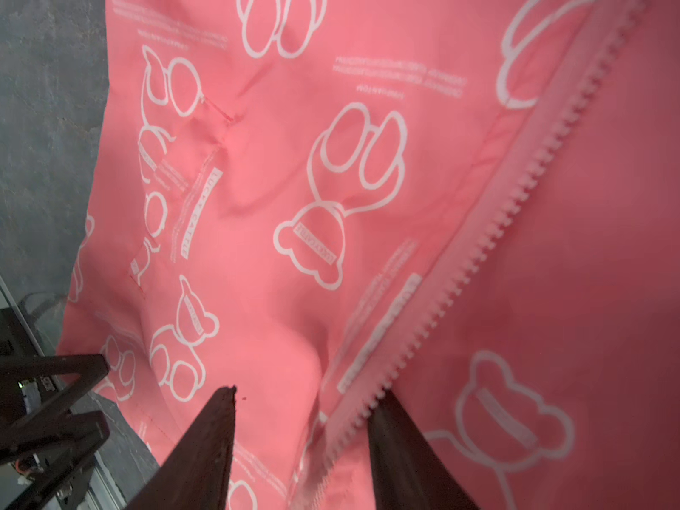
**Suppose the robot spins its wrist half a turn around the camera's viewing axis. Would the pink jacket seen at 331,147 then appear left or right of the zipper seen at 611,22?
(A) left
(B) right**
(B) right

**If the robot grabbed the pink jacket seen at 331,147 when it meant to grab the zipper seen at 611,22, did it err to the left or right?
(A) left
(B) right**
(A) left

**If y counts upward from the bottom of the image, does max(y of the pink jacket seen at 331,147, y of the zipper seen at 611,22) equal the y of the pink jacket seen at 331,147?
(A) no
(B) yes**
(A) no

